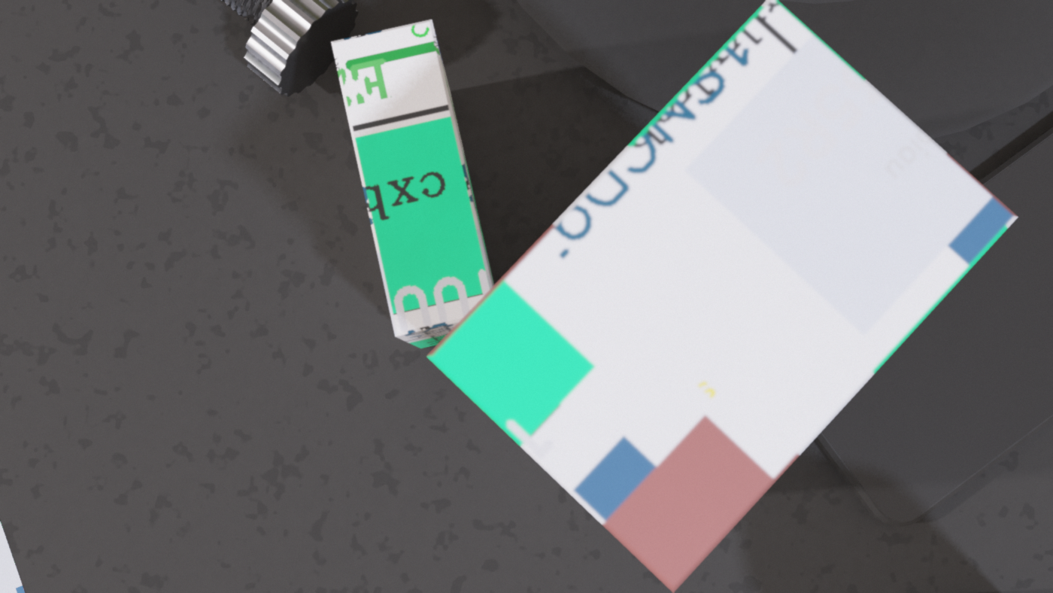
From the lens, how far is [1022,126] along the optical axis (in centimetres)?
37.0

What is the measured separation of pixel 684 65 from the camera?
1.173 ft

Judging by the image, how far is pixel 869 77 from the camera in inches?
14.12

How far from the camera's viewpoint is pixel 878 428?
0.35 meters

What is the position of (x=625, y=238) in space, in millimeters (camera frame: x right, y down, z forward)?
(18, -11, 203)

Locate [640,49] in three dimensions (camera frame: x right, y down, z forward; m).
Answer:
(0.037, -0.081, 0.357)

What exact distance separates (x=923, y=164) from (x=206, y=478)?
9.94 inches

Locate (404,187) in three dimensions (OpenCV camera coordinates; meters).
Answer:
(-0.033, -0.030, 0.296)

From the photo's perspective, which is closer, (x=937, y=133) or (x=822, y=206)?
(x=822, y=206)

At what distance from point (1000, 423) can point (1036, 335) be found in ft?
0.10

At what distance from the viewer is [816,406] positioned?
7.87 inches

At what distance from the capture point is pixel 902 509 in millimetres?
350

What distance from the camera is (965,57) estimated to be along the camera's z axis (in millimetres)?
359

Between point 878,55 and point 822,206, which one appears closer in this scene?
point 822,206

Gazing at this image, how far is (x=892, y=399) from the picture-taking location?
35.3cm

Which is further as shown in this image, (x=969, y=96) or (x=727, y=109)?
(x=969, y=96)

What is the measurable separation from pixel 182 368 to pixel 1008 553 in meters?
0.28

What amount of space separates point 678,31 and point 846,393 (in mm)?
193

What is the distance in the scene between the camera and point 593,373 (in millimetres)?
201

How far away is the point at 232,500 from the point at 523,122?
0.521ft

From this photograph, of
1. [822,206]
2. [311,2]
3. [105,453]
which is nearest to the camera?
[822,206]

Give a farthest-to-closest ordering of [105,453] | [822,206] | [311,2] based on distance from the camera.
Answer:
[105,453] > [311,2] > [822,206]

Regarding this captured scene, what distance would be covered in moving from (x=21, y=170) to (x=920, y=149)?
0.971ft
